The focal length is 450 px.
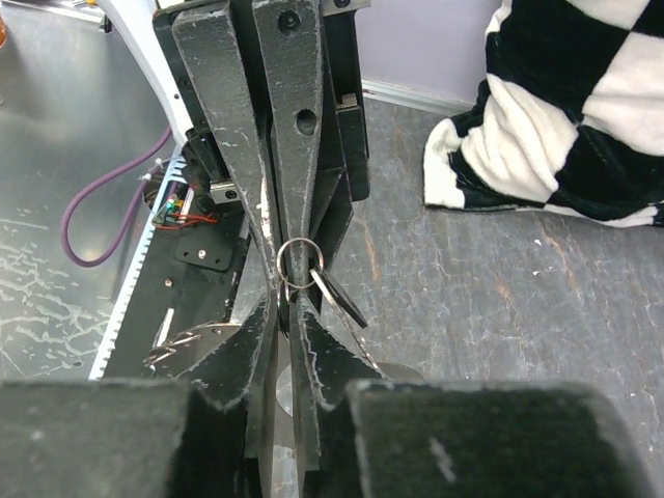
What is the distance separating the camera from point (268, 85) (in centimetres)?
15.6

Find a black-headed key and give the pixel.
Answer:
(336, 296)

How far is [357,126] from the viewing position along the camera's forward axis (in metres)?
0.193

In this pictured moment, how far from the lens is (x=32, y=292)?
1.603ft

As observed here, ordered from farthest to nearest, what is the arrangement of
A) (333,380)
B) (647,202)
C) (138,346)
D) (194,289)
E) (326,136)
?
(647,202) > (194,289) > (138,346) > (326,136) > (333,380)

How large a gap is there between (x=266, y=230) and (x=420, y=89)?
2.052ft

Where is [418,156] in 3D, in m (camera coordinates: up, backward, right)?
(0.134, -0.663, 0.123)

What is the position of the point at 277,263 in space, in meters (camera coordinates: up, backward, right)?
(-0.005, -0.159, -0.020)

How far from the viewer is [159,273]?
524 millimetres

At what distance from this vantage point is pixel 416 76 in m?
0.716

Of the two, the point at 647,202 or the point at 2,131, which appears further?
the point at 647,202

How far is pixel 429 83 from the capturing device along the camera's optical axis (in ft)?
2.362

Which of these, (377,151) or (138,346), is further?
(377,151)

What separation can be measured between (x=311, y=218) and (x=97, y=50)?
63.7cm

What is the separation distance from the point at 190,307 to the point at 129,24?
305mm

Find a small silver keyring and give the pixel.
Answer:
(299,263)

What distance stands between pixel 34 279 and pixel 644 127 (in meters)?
0.691

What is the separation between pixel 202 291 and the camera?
0.527 m

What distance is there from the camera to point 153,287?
1.693ft
